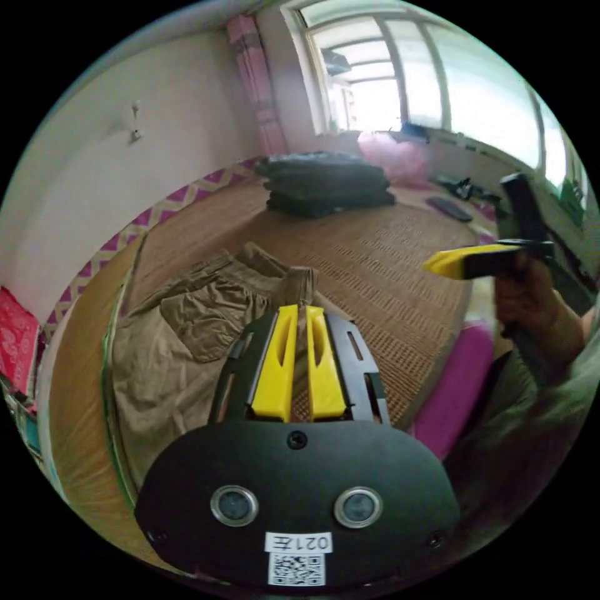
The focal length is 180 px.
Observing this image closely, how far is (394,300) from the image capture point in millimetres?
294

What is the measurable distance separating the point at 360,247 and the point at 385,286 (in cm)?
13.4

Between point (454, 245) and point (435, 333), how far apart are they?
1.030 feet

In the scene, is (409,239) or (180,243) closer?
(409,239)

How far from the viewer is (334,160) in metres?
0.48

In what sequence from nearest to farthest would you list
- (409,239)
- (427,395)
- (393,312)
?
(427,395) → (393,312) → (409,239)

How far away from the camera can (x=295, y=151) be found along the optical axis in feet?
4.57

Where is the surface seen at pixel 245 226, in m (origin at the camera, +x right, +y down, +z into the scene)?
(-0.216, -0.292, 0.597)

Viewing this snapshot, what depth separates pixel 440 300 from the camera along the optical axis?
27.5cm

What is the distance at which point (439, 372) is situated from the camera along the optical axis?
20.3 cm

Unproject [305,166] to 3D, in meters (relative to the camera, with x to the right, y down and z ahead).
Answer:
(0.006, -0.437, 0.455)

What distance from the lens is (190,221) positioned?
887mm

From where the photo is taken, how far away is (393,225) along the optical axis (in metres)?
0.45

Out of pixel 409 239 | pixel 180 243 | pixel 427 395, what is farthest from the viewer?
pixel 180 243

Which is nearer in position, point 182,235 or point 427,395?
point 427,395

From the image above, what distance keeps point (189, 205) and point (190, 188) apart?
241 millimetres

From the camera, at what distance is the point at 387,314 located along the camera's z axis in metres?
0.28

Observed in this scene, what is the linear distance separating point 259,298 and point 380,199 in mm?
580

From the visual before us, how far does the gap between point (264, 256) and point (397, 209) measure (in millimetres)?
494

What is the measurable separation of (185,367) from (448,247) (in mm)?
651

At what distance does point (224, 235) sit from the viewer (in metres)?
0.59

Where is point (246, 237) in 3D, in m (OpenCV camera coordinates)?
(-0.187, -0.221, 0.532)

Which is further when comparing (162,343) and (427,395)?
(162,343)
